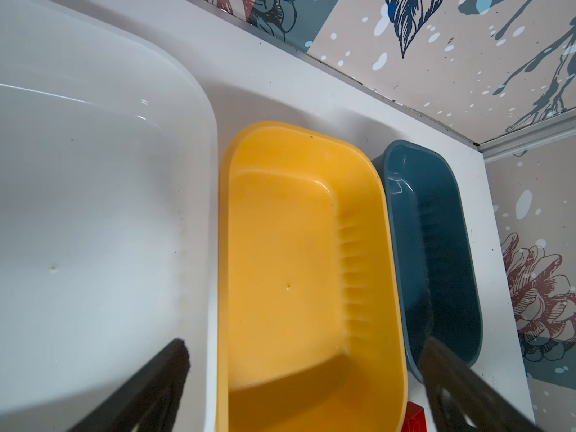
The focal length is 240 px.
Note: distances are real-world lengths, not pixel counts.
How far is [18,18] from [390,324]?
0.31 m

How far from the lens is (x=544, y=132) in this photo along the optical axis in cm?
50.8

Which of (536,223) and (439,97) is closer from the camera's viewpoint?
(439,97)

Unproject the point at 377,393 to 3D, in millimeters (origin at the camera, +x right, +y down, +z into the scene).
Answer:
(83, 152, 220)

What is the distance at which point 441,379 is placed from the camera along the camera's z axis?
0.08 metres

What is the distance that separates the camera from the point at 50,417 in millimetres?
148

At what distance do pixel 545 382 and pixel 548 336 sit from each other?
0.305ft

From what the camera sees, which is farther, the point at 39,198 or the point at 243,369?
the point at 243,369

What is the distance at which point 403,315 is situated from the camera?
22.0cm

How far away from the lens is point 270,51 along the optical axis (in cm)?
28.2

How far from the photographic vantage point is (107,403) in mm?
69

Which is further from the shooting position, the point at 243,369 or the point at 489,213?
the point at 489,213

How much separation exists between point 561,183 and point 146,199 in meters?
0.77

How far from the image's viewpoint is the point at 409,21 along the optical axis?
307 millimetres

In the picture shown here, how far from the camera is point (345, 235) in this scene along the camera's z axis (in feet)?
0.89

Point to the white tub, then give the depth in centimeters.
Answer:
(71, 187), 16.9 centimeters

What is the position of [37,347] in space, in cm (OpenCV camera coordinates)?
(-14.3, 7.1, 15.0)

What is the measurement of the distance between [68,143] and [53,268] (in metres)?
0.08
